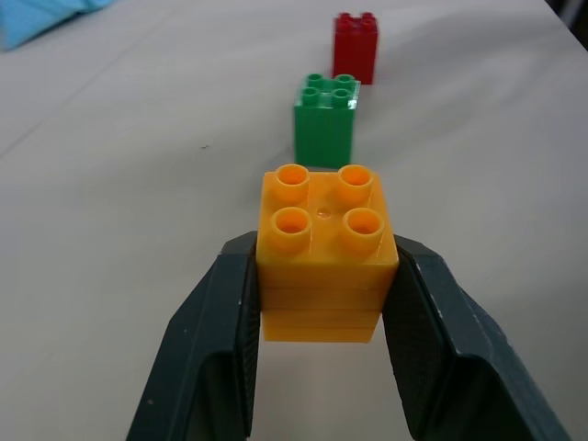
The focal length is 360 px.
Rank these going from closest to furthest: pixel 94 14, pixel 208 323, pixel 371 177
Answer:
pixel 208 323, pixel 371 177, pixel 94 14

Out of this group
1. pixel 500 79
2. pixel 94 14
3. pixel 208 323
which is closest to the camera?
pixel 208 323

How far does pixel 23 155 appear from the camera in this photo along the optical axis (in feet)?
0.799

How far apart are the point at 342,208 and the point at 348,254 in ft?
0.047

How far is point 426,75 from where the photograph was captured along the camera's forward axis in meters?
0.270

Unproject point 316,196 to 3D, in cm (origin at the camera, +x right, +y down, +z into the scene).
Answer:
(0.6, -0.7, 9.3)

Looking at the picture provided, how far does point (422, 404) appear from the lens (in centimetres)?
6.7

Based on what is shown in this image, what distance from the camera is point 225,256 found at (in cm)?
7.8

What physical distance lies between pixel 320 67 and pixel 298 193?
0.777 feet

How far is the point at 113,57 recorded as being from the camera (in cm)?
34.8

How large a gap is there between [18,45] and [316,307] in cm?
48.0

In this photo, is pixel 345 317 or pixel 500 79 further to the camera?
pixel 500 79

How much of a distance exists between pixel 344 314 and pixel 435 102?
0.667 ft

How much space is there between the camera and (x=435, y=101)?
245 millimetres

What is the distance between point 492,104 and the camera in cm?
23.8

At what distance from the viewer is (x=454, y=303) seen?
0.214 ft

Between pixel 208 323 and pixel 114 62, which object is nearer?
pixel 208 323

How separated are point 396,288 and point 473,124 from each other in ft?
0.602

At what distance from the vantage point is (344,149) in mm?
201

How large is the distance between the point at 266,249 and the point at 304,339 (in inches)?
1.21

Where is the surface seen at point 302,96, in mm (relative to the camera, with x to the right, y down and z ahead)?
(4, -66, 189)

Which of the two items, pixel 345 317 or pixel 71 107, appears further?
pixel 71 107

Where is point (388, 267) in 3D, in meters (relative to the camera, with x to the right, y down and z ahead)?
(0.020, 0.010, 0.079)
